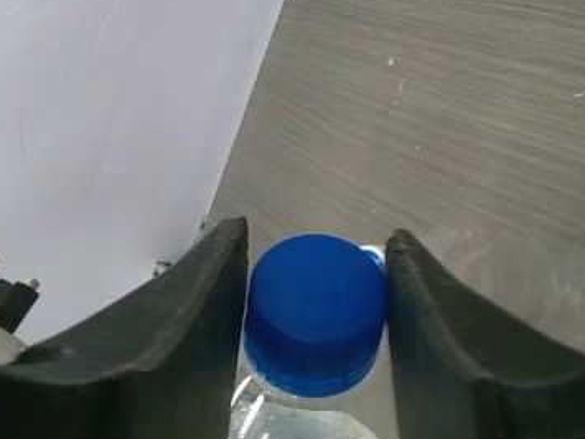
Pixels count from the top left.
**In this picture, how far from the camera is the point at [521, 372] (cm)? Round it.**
Estimated at 7cm.

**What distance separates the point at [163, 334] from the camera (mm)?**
About 85mm from the camera.

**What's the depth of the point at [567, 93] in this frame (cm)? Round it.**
The depth is 45cm.

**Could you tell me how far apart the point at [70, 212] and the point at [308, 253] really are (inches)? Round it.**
I'd say 28in.

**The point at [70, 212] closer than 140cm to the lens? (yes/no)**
yes

